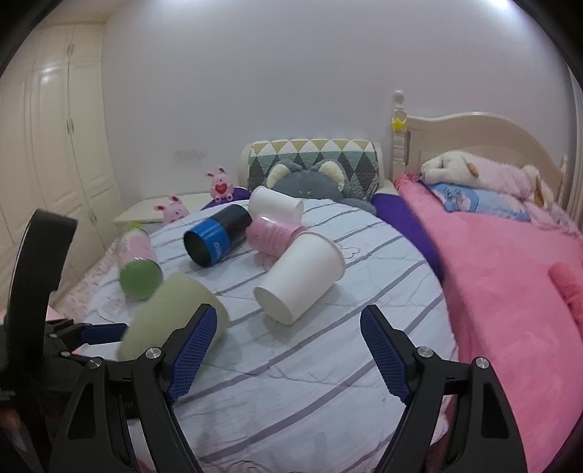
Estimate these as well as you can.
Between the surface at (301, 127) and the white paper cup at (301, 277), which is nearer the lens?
the white paper cup at (301, 277)
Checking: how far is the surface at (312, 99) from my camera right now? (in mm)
about 1005 mm
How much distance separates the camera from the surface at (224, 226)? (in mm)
about 330 mm
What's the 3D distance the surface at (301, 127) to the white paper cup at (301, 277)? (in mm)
about 1139 mm
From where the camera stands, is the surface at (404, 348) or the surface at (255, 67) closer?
the surface at (404, 348)
